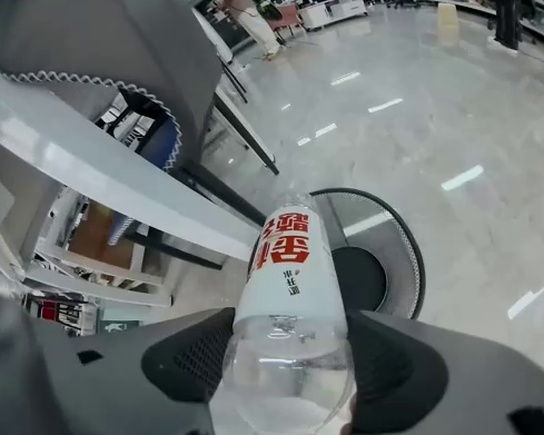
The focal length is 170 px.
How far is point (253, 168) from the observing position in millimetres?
827

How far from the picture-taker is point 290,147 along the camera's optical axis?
75.3 centimetres

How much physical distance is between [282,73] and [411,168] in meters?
1.530

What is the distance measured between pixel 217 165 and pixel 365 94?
3.066 feet

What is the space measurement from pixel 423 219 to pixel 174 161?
1.874 feet

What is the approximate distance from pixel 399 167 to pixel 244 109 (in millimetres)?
1255

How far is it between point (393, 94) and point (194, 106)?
0.910 metres

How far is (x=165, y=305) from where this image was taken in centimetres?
72.9

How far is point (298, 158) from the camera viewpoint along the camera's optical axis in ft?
2.285

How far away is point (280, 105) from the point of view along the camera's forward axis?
1000 mm

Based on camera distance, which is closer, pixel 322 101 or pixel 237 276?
pixel 237 276

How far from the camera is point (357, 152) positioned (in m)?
0.560

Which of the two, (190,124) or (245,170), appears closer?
(190,124)

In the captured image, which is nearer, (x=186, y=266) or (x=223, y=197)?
(x=223, y=197)

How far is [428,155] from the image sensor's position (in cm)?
41.3

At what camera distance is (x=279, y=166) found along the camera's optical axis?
0.737 m

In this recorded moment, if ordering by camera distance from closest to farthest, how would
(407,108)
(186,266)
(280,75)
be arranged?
(407,108) < (186,266) < (280,75)

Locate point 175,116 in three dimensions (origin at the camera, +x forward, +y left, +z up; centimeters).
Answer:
(16.6, 11.1, 11.6)

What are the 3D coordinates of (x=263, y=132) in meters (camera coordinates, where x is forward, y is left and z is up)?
(0.935, 0.057, 0.493)

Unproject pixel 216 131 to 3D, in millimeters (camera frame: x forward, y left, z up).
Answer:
(1170, 418, 636)

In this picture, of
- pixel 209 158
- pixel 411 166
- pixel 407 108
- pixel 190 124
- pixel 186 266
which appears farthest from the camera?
pixel 209 158

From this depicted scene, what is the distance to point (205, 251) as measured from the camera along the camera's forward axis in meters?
0.766

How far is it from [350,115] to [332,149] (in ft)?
0.759
